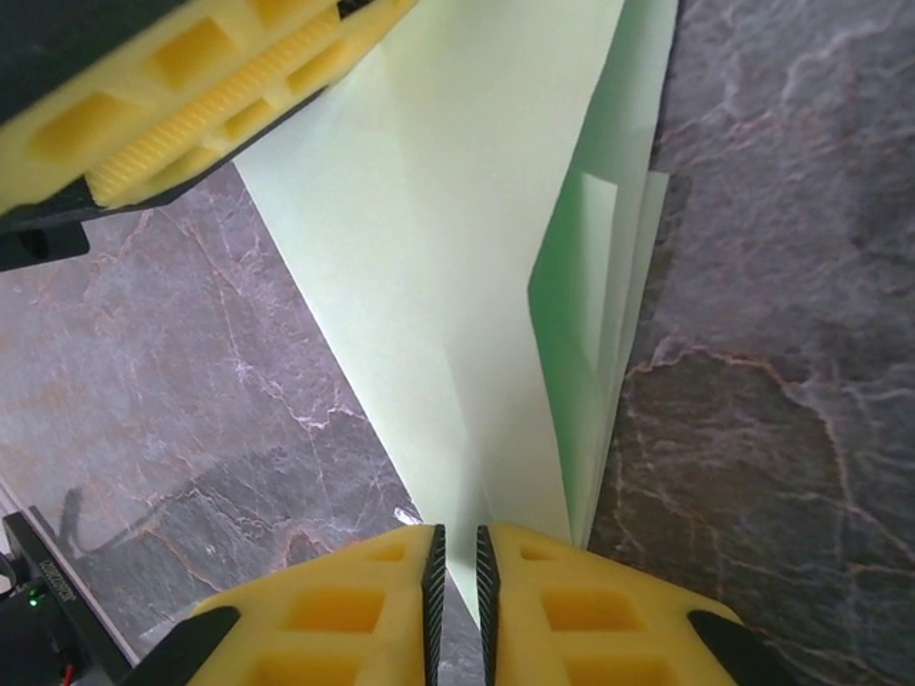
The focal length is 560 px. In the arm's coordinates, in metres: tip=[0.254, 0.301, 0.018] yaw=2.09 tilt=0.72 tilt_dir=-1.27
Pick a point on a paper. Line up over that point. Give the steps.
Paper: at (405, 193)
Spot straight below the gripper: (473, 542)
Offset right in the picture ≈ -0.014 m
Offset up in the picture ≈ 0.056 m
Picture right, in the arm's axes = (cos(yaw), sin(yaw)) = (cos(2.09), sin(2.09)) = (-0.496, 0.868)
Picture up, in the arm's axes = (-sin(yaw), cos(yaw)) = (-0.868, -0.496)
Move = offset right * picture right + offset up * picture up = -0.014 * (-0.496, 0.868) + 0.056 * (-0.868, -0.496) = (-0.042, -0.040) m
Goal = tip + move = (0.254, 0.301) + (-0.042, -0.040) = (0.212, 0.261) m
Length of the move = sqrt((-0.042)^2 + (-0.040)^2) = 0.058 m
Lined up before the move (within 0.02 m)? 0.058 >= 0.02, so no
